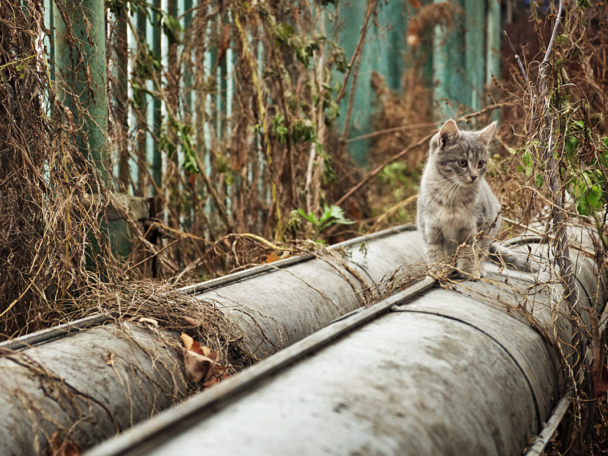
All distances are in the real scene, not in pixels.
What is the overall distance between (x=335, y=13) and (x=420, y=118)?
321cm

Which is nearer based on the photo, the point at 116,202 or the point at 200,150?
the point at 116,202

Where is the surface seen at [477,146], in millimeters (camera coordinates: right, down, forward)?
(917, -430, 2979)

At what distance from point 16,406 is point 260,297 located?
1242mm

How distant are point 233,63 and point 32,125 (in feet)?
9.61

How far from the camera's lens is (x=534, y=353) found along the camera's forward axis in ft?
6.81

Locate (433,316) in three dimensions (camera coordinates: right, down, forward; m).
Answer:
(0.47, 0.32, 2.03)

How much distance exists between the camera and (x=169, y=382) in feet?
6.37

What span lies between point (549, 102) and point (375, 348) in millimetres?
1476

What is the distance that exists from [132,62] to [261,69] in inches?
63.7

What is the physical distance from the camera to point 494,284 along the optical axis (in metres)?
2.48

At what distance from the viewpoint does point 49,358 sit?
1.76 metres

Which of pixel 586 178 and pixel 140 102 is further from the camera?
pixel 140 102

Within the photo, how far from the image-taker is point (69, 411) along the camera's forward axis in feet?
5.35

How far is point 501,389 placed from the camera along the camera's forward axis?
1746mm

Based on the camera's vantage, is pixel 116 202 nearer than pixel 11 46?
No

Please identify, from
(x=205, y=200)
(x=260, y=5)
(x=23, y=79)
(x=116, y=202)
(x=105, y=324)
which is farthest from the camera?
(x=205, y=200)

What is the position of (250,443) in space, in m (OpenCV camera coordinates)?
(-0.11, 0.46, 1.19)

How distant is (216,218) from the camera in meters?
5.26

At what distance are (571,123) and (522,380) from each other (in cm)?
127

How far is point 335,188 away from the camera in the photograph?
21.2 feet

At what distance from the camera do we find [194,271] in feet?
13.2

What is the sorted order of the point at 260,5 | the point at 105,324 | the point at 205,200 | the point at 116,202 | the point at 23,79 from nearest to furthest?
the point at 105,324, the point at 23,79, the point at 116,202, the point at 260,5, the point at 205,200
